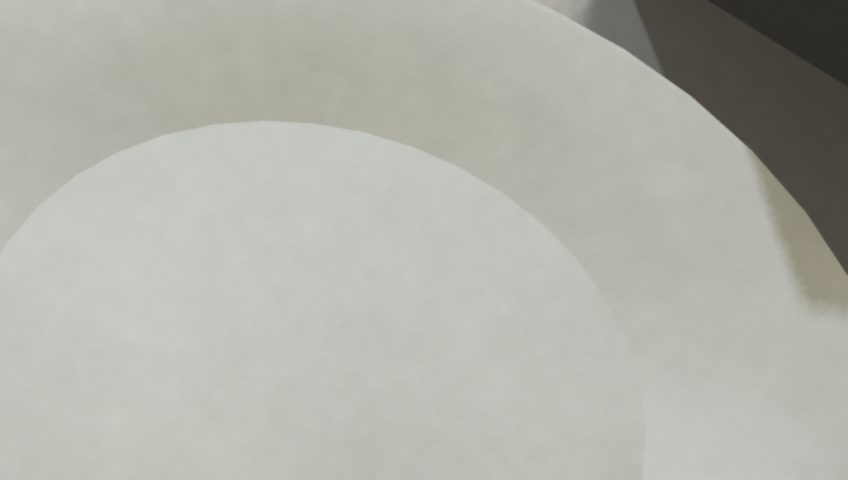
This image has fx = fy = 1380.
How far does the camera sit from the spot at [732, 353] in mm? No need to be exact.
318 mm.
How far does the camera sit from the spot at [644, 291] in mm? No need to be exact.
330 mm.
Let me know whether the spot at [316, 273] is farther from the camera than 600 mm.
No.
what is distance between the spot at [637, 285] and the spot at [179, 140]
Use mm. No need to be exact.
115 mm.
The spot at [636, 134] or the spot at [502, 469]: which one is nearer the camera?
The spot at [502, 469].
Checking: how far is the spot at [179, 140] from my camera right now in mm? No need to be exact.
331 mm.
The spot at [637, 285] closer than 700 mm to the lens?
Yes.
Report the point-to-point distance between the spot at [316, 273] and the spot at [502, 469]. Use mm. No need to be exact.
62 mm.
